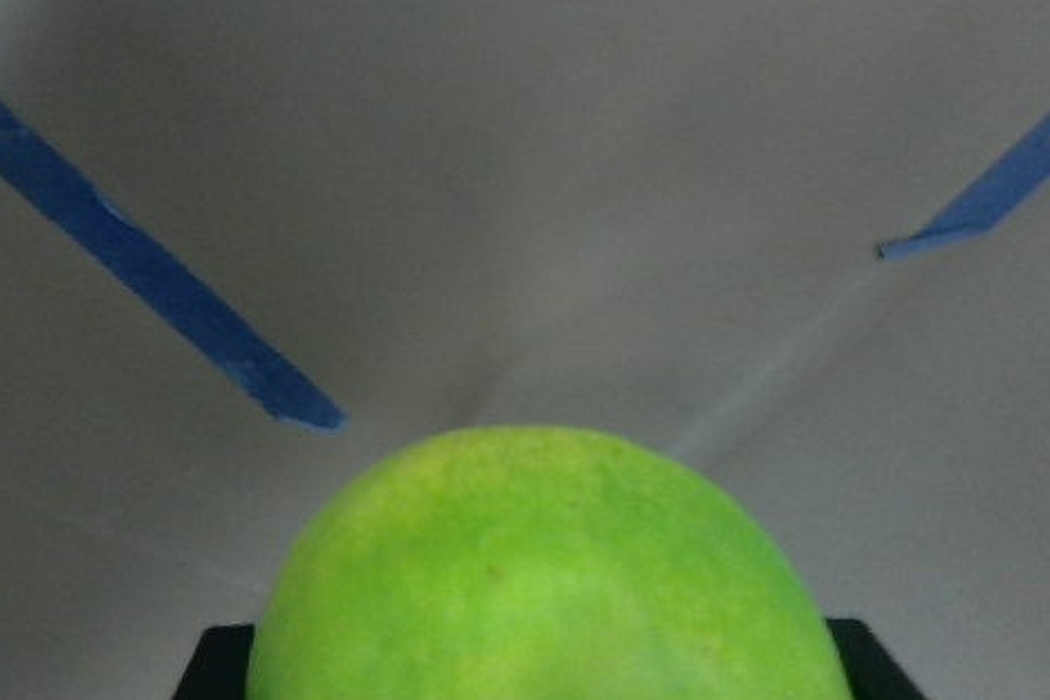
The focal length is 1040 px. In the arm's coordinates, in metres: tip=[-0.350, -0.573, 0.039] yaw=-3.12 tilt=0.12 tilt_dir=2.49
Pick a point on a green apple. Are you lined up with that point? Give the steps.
Green apple: pixel (528, 620)
Spot straight below the gripper: (528, 655)
Gap right in the image ≈ -0.004 m
Gap up in the image ≈ 0.017 m
Image right, in the arm's axes = (cos(yaw), sin(yaw)) = (cos(-3.12), sin(-3.12)) = (-1.000, -0.022)
Image up, in the arm's axes = (-sin(yaw), cos(yaw)) = (0.022, -1.000)
Move = gap right × image right + gap up × image up = -0.004 × (-1.000, -0.022) + 0.017 × (0.022, -1.000) = (0.004, -0.017) m
New position = tip + move = (-0.350, -0.573) + (0.004, -0.017) = (-0.346, -0.590) m
Length of the move = √(0.004² + (-0.017)²) = 0.017 m
Lined up (within 0.02 m)? 0.017 < 0.02, so yes
